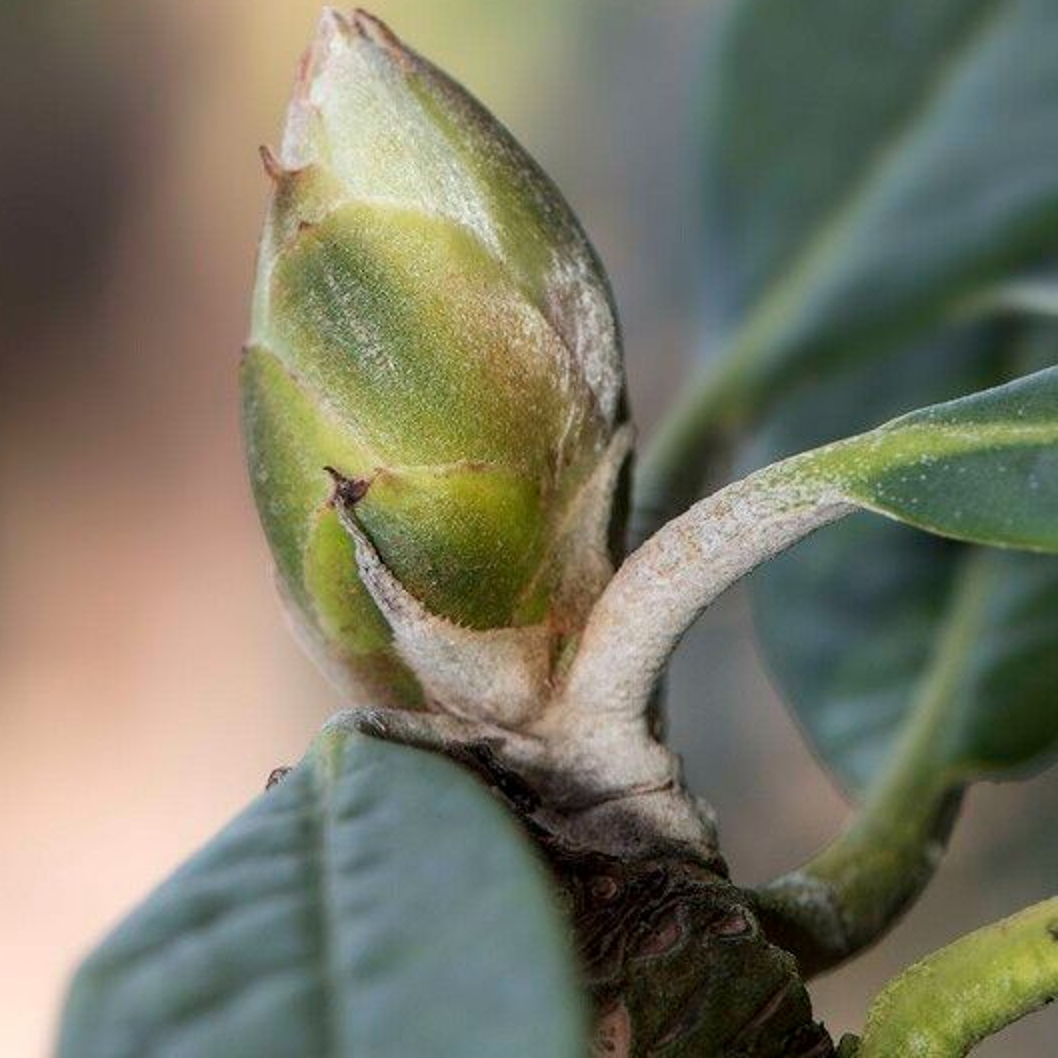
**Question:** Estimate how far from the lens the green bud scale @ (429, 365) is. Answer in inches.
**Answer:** About 4.2 in.

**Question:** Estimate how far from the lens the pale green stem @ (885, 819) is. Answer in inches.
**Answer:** About 5.1 in.

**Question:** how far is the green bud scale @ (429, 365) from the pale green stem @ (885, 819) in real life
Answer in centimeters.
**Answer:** About 3.7 cm.

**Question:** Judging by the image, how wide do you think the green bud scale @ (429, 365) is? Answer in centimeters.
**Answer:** About 1.5 cm.

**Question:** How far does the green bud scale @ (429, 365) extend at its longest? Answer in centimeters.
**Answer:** About 2.7 cm.

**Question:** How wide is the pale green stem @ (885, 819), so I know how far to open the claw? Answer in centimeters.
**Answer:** About 0.4 cm.

